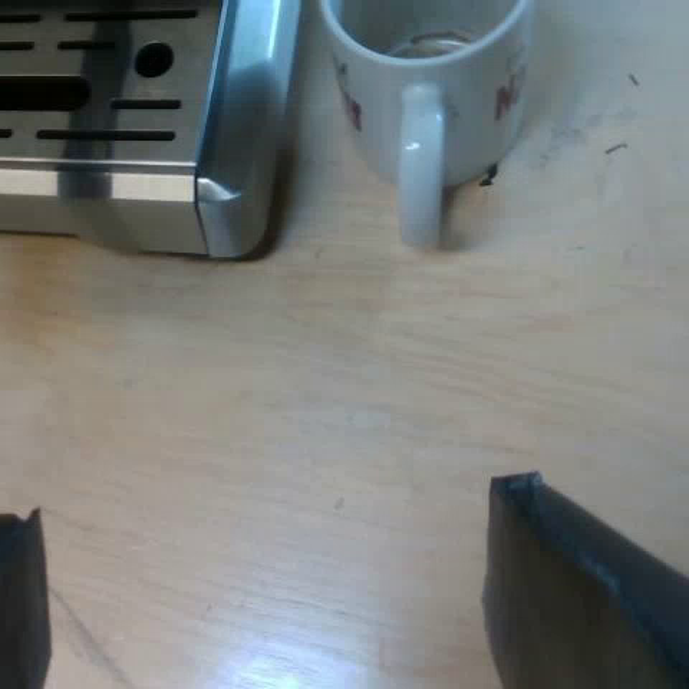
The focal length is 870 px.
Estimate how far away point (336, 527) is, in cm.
37.4
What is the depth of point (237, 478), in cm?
39.0
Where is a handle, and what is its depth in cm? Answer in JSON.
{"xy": [422, 101], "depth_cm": 33.4}
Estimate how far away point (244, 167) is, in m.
0.379
